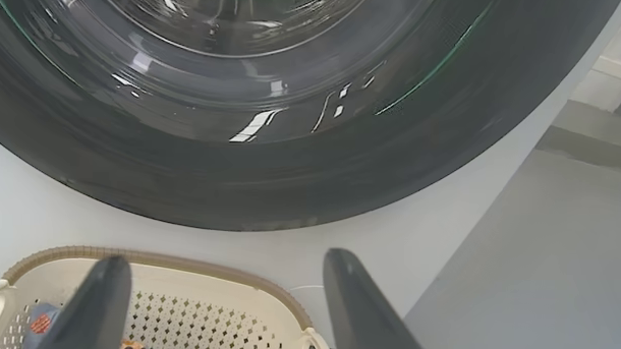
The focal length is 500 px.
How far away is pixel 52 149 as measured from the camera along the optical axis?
0.35 metres

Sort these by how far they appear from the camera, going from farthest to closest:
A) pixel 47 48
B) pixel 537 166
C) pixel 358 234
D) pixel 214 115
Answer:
pixel 537 166 → pixel 358 234 → pixel 214 115 → pixel 47 48

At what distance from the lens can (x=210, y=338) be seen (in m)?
0.52

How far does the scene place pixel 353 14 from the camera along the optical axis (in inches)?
15.27

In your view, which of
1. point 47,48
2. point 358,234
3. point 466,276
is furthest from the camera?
point 466,276

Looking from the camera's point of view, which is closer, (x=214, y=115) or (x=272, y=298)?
(x=214, y=115)

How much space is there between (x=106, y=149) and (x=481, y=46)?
0.27 metres

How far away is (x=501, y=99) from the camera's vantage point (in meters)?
0.36

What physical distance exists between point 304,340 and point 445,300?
365mm

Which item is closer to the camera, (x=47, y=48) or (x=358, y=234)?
(x=47, y=48)

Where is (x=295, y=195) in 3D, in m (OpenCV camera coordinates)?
(-0.012, 0.018, 0.402)

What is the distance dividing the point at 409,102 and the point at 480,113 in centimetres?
4.7

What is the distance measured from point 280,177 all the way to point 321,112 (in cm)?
5.9

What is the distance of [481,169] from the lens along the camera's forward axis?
46.0 centimetres

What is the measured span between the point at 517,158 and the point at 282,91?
210 millimetres

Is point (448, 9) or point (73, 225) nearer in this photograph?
point (448, 9)

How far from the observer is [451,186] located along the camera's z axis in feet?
1.54

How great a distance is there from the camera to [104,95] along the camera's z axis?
1.152 ft

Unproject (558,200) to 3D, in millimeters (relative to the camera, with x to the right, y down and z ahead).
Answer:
(519, 58, 1144)

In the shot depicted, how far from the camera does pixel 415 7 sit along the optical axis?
1.185 feet

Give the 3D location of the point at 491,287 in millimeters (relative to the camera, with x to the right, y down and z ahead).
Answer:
(279, 178, 833)

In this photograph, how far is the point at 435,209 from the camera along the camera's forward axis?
48.3cm
